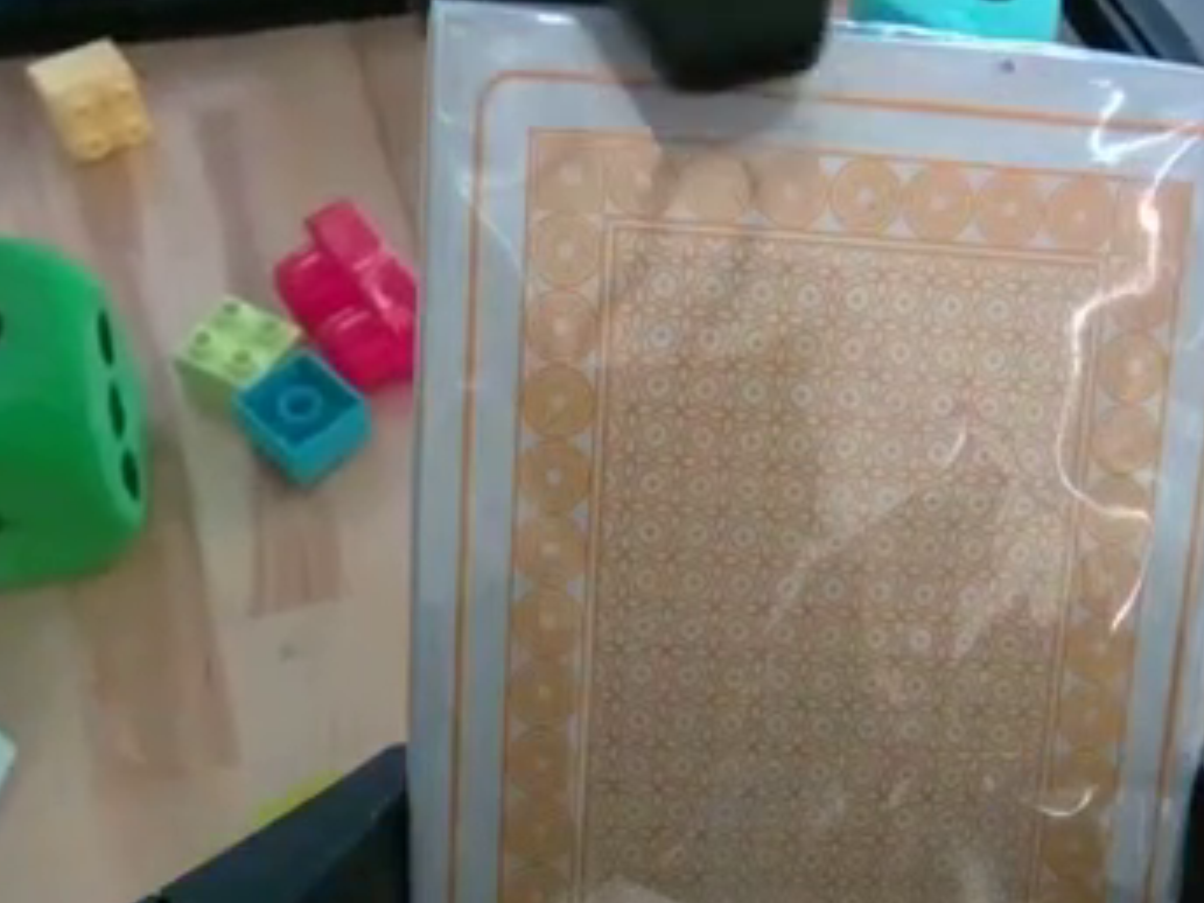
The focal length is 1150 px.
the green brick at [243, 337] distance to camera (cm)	39.3
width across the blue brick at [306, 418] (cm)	3.6
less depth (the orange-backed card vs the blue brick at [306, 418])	orange-backed card
